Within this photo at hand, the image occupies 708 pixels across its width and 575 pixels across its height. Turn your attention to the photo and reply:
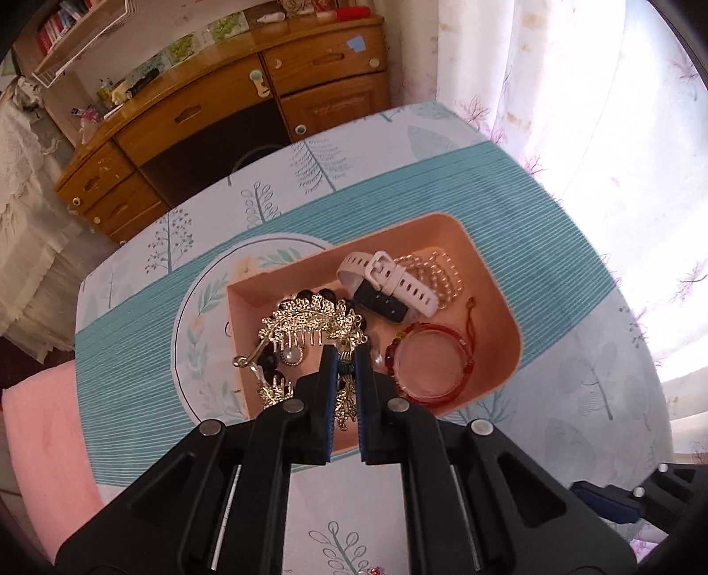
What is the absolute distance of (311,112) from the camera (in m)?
0.70

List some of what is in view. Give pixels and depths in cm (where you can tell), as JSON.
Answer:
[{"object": "gold leaf-shaped hair ornament", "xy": [305, 316], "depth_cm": 20.3}, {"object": "pearl bracelet", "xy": [443, 274]}, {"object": "pink cushion", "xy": [40, 434]}, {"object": "red bangle", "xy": [434, 367]}, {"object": "white watch", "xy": [390, 279], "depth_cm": 16.0}, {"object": "pink tray", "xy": [487, 274], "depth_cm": 16.3}]

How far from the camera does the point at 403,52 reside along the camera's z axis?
513mm

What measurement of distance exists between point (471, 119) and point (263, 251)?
55.8 centimetres

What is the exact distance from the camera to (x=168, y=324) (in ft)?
0.78

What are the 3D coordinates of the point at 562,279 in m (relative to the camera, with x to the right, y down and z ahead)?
(0.198, 0.001, 0.193)

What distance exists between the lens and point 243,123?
66.3cm

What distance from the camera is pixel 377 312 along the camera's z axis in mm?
200

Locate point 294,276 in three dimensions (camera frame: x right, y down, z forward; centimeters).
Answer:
(-3.9, -0.1, 19.8)

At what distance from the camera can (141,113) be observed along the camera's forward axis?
19.00 inches

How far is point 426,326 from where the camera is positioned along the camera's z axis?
0.19 m

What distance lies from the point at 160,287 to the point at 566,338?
1.348ft

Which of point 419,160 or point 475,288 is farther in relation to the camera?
point 419,160

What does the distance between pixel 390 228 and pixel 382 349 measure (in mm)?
88

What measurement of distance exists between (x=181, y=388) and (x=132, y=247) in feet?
0.77

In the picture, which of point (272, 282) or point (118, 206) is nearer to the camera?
point (272, 282)

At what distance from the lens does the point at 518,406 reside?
0.522ft
